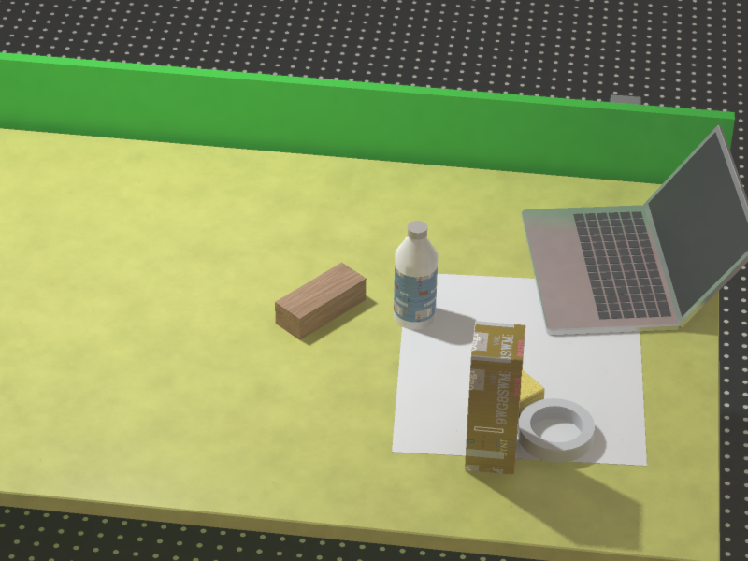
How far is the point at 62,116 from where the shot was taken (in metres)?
3.597

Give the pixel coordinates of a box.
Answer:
(495, 396)

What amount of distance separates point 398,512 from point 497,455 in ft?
0.534

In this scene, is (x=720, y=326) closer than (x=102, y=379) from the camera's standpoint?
No

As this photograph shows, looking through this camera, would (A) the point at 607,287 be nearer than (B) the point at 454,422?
No

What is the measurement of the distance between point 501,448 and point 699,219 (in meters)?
0.577

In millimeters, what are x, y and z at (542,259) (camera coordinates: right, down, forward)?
(266, -33, 3336)

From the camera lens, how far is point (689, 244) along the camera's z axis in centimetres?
328.5

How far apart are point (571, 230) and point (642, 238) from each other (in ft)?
0.373

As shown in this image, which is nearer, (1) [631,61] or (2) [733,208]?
(2) [733,208]

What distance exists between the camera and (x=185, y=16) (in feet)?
17.094

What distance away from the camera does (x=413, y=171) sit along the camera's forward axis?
353.4cm

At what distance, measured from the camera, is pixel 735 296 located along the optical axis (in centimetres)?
439.8

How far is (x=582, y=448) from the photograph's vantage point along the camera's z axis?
9.835 feet

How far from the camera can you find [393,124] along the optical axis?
352.3 centimetres

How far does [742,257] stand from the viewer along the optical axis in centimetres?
314.9

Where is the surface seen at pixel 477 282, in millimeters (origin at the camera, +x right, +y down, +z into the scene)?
(161, 4, 3307)

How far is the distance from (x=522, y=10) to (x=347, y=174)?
1.842 meters
